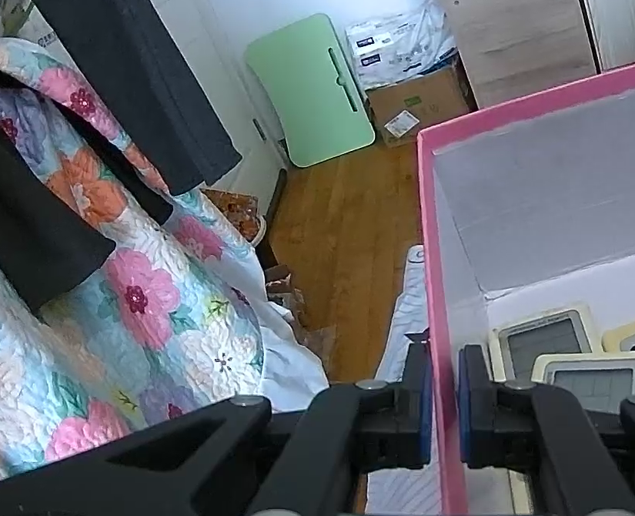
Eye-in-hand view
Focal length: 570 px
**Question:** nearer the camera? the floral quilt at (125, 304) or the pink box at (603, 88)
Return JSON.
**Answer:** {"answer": "pink box"}

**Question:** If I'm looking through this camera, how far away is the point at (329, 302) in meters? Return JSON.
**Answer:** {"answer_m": 1.68}

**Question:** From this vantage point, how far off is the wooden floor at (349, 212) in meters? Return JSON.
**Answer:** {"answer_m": 2.04}

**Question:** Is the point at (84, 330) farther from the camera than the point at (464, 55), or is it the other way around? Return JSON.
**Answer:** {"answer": "point at (464, 55)"}

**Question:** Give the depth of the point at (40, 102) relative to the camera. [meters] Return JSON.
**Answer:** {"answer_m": 0.83}

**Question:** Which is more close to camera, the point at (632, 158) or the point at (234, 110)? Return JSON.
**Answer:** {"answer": "point at (632, 158)"}

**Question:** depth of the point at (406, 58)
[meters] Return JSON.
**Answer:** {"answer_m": 2.01}

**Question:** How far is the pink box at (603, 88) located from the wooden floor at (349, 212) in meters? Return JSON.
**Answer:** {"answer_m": 1.81}

